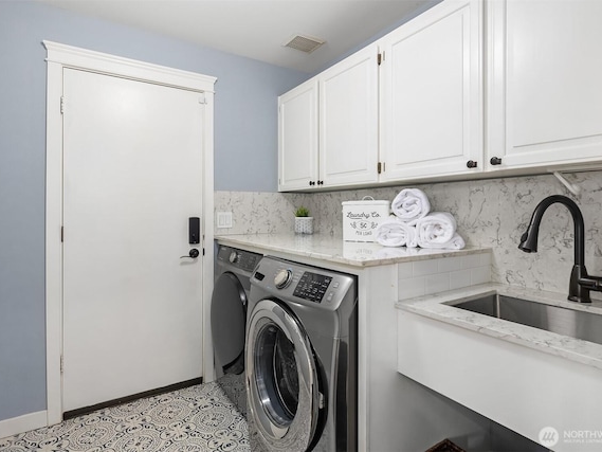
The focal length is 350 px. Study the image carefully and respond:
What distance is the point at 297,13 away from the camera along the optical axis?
2082 mm

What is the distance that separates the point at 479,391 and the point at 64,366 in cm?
222

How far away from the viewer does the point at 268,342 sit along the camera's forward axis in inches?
64.9

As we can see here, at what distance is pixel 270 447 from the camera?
1.51 m

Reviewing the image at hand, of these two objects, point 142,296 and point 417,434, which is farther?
point 142,296

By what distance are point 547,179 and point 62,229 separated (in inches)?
100

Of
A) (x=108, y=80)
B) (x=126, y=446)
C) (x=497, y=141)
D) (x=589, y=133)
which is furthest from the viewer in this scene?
(x=108, y=80)

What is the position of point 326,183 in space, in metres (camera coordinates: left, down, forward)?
(-0.17, -0.28, 2.29)

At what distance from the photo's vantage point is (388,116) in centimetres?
179

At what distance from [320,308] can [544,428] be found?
737 millimetres

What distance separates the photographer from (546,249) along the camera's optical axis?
5.03 feet

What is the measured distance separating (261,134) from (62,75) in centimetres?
133

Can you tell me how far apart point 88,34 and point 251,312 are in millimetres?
1967

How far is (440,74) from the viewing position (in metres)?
1.54

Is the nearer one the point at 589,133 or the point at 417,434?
the point at 589,133

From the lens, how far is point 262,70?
2765 mm

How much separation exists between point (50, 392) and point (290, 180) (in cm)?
203

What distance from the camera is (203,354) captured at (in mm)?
2492

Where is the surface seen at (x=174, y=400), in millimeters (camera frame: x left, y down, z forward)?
(827, 1136, 2243)

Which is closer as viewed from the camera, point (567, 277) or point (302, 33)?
point (567, 277)

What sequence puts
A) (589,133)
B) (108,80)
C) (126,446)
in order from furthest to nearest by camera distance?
(108,80), (126,446), (589,133)

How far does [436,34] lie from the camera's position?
1.54 meters

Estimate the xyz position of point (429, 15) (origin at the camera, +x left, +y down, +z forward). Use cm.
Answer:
(-58, -95, 157)
